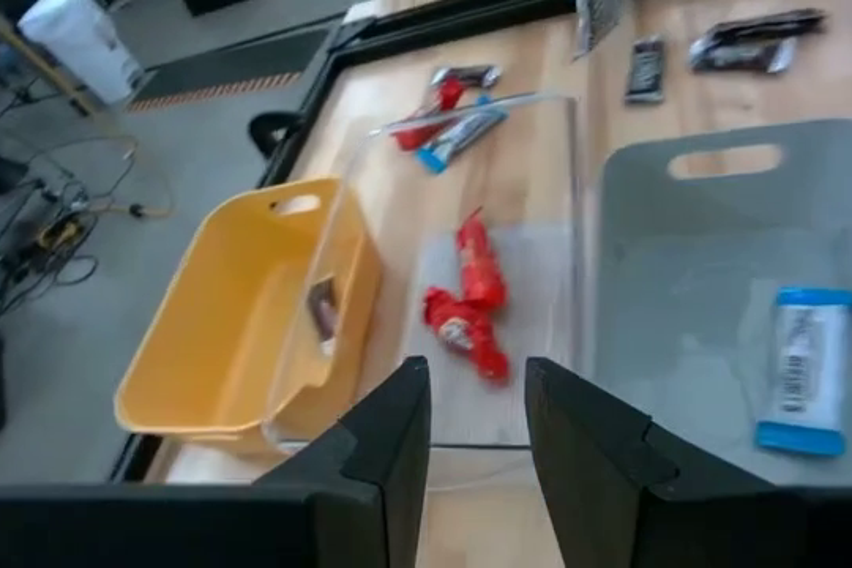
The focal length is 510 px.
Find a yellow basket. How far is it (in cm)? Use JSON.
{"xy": [232, 376], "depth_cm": 41.1}
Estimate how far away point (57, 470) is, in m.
1.680
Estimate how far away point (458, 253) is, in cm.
40.9
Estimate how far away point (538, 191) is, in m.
0.419
